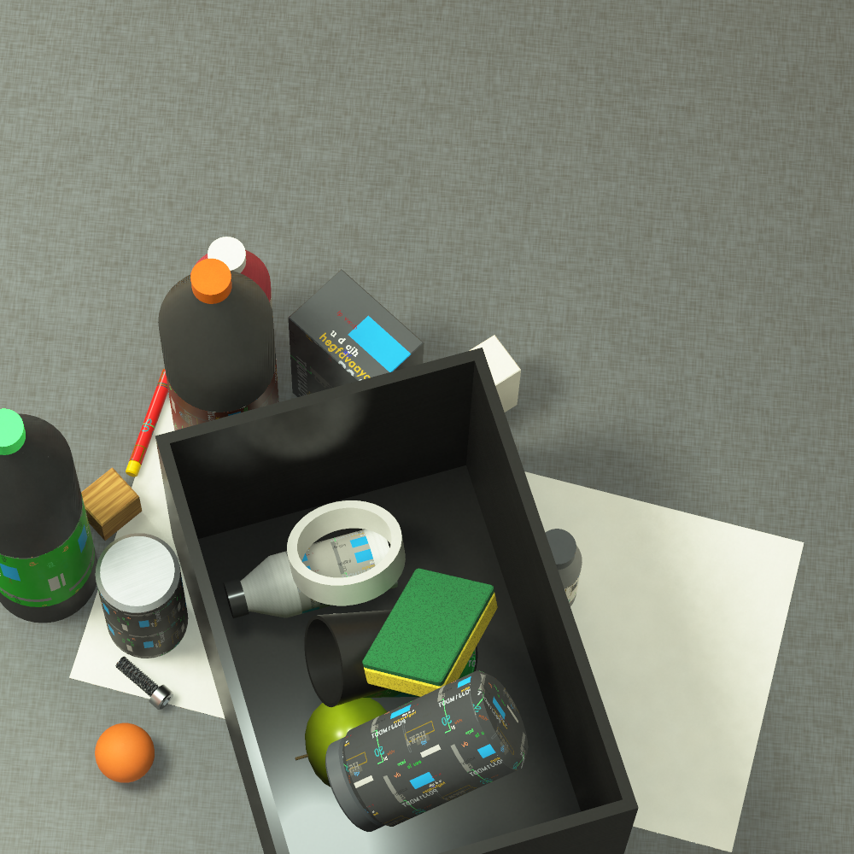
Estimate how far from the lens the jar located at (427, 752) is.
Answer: Approx. 7.1 ft.
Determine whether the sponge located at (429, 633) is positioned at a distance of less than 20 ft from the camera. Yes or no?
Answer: Yes.
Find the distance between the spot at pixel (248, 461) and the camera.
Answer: Approx. 7.8 ft.
